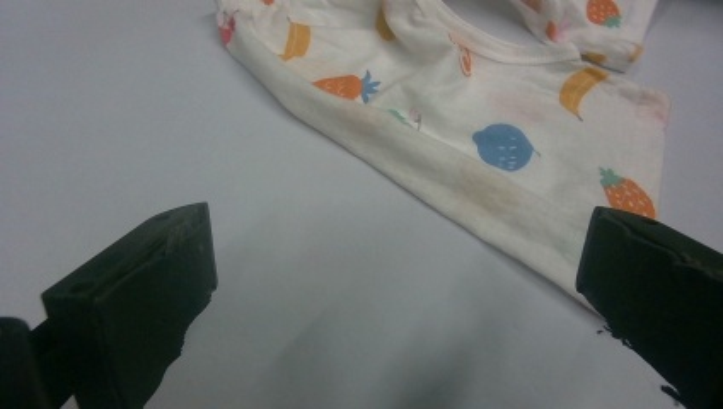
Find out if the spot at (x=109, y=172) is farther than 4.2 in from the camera Yes
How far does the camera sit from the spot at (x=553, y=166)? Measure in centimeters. Maybe 18.1 cm.
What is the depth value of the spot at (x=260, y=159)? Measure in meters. 0.171 m, roughly.
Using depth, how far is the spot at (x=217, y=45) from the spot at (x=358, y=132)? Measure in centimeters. I'd say 11.2 cm.
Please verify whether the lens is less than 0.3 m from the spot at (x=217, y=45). Yes
